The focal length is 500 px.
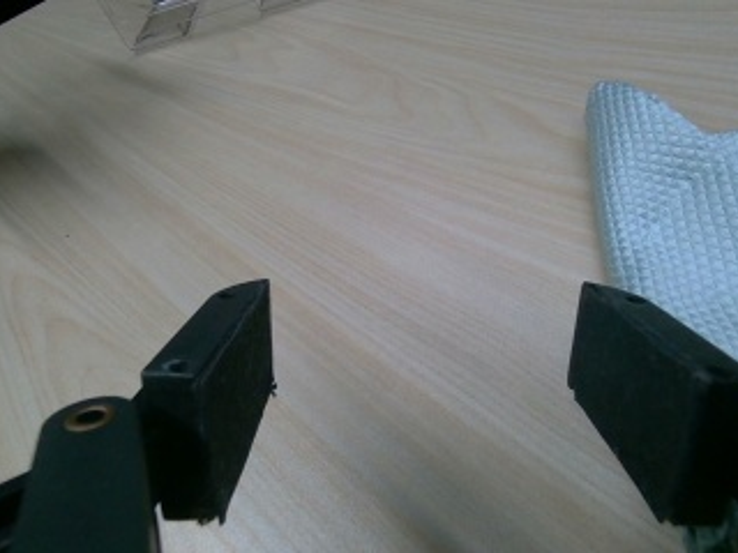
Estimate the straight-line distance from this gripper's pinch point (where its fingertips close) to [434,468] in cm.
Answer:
4.4

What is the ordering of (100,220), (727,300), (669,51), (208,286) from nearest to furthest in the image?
(727,300) → (208,286) → (669,51) → (100,220)

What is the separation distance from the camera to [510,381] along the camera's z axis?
134 millimetres

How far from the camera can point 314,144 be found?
229mm

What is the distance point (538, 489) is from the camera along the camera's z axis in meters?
0.116

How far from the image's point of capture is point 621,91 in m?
0.162

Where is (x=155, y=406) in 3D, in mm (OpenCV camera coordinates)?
(-26, 16, 61)

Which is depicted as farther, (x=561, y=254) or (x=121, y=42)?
(x=121, y=42)

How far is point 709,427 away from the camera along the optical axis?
0.213ft

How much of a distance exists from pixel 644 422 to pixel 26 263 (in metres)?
0.249

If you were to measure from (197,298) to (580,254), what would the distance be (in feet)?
0.435

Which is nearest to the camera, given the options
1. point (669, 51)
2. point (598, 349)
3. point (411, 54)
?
point (598, 349)

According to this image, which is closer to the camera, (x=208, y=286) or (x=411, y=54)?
(x=208, y=286)

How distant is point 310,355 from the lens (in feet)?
0.511

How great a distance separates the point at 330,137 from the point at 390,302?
0.335 ft

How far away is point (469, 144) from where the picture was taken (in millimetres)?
201

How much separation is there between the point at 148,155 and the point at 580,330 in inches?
9.36

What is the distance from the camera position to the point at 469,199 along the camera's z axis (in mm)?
181

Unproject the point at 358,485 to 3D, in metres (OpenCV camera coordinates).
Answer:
(-0.003, 0.053, 0.127)

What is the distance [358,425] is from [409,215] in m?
0.080

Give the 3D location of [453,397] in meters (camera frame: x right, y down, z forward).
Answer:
(0.023, 0.033, 0.135)

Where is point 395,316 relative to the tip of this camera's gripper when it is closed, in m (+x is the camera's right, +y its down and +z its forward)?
(-0.001, 0.006, 0.044)

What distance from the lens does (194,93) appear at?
0.292 meters

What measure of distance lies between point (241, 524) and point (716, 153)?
0.164 m

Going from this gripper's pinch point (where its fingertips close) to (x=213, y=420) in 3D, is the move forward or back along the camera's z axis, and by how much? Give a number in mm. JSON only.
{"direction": "back", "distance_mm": 49}

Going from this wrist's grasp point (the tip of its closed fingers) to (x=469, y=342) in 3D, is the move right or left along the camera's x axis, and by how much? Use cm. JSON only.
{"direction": "right", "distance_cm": 1.9}

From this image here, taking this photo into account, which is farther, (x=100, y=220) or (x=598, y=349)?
(x=100, y=220)
